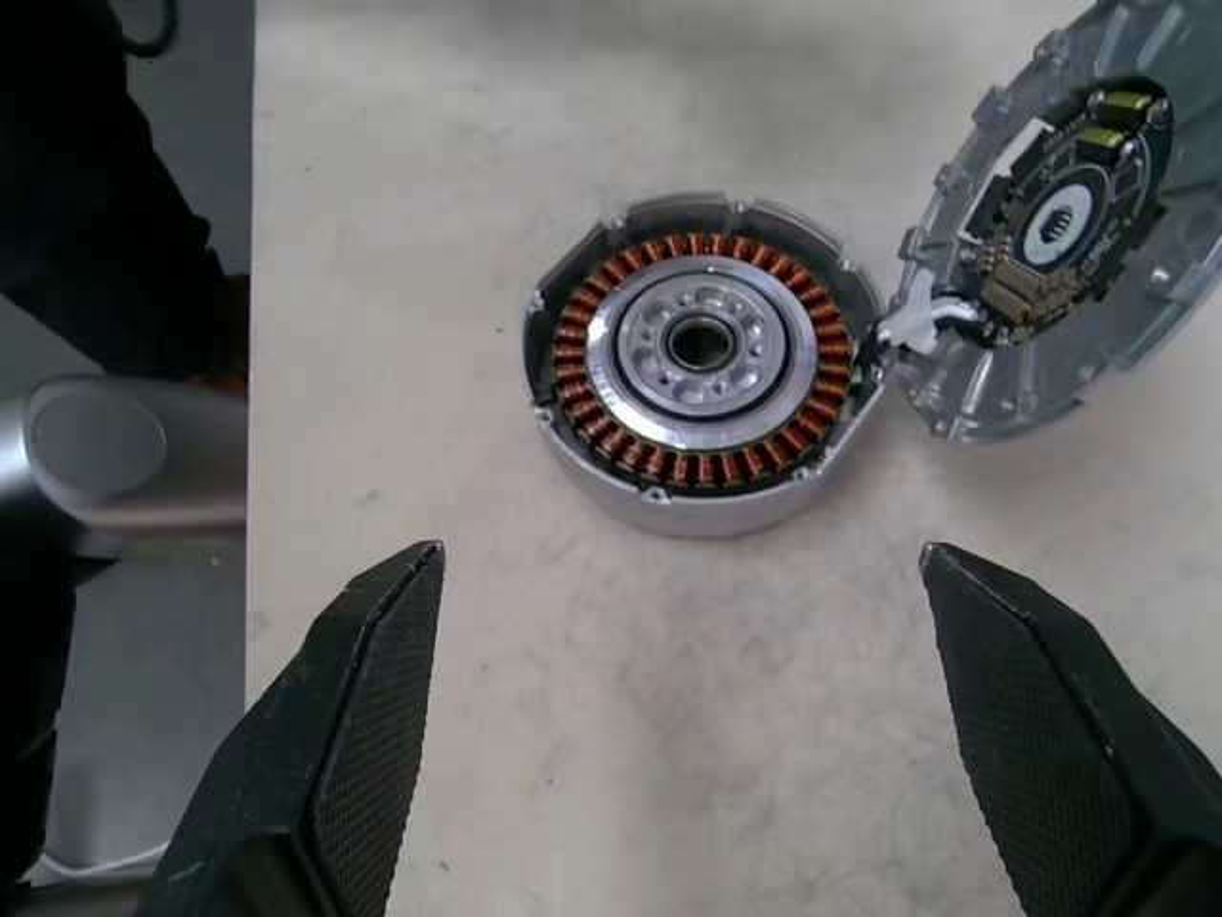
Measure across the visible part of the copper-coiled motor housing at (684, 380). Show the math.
Real span: about 9.3 cm
Edges: (580, 485), (830, 235)
Span in pixels = sqrt((830 - 580)^2 + (485 - 235)^2) = 354 px
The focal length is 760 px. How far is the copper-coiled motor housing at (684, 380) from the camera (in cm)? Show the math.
Depth = focal length * real span / span in pixels = 760 * 9.3 / 354 = 20.0 cm
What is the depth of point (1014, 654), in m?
0.082
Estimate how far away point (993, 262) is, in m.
0.160
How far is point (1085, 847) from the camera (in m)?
0.067
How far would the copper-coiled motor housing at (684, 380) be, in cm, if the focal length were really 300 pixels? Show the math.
Depth = focal length * real span / span in pixels = 300 * 9.3 / 354 = 7.9 cm
